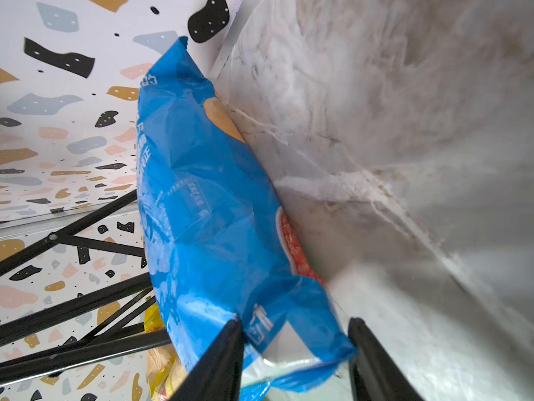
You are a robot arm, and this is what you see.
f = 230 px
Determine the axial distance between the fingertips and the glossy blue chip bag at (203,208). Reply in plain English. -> The axial distance from the jaws to the glossy blue chip bag at (203,208) is 0.036 metres.
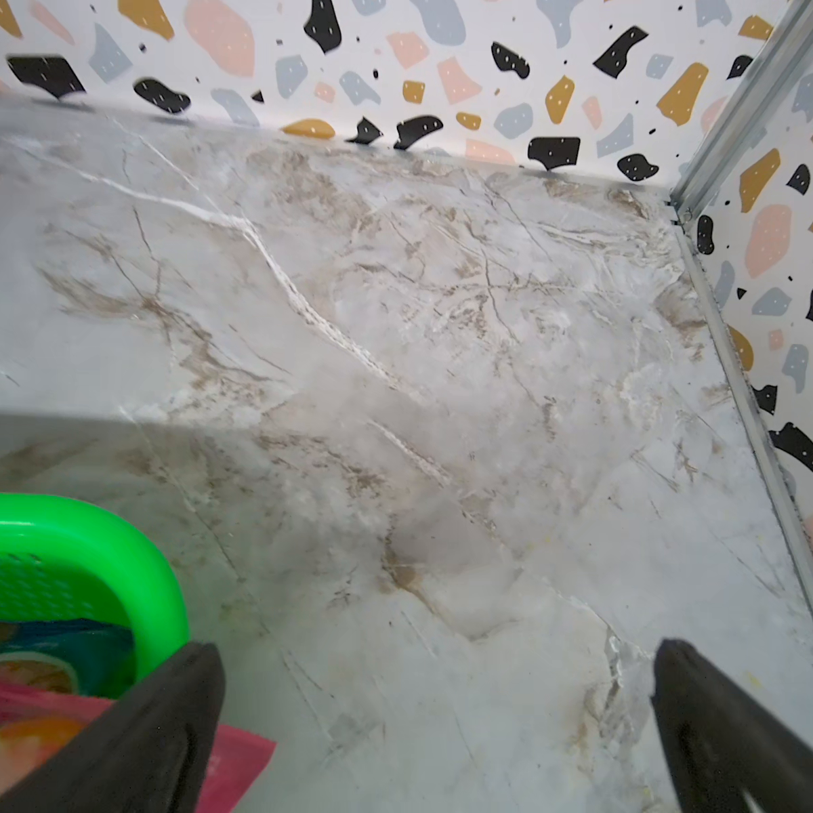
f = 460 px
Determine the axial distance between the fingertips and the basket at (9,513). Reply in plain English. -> The axial distance from the jaws to the basket at (9,513) is 0.071 metres.
